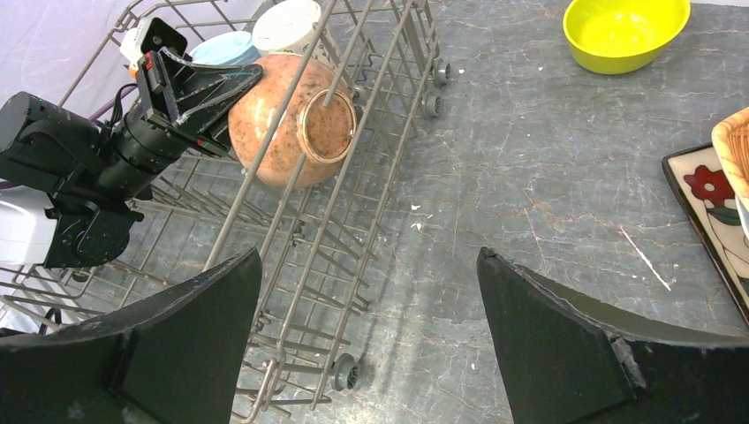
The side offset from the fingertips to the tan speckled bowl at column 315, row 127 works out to 4.7 centimetres left.
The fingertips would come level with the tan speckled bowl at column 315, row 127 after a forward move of 18.1 centimetres.
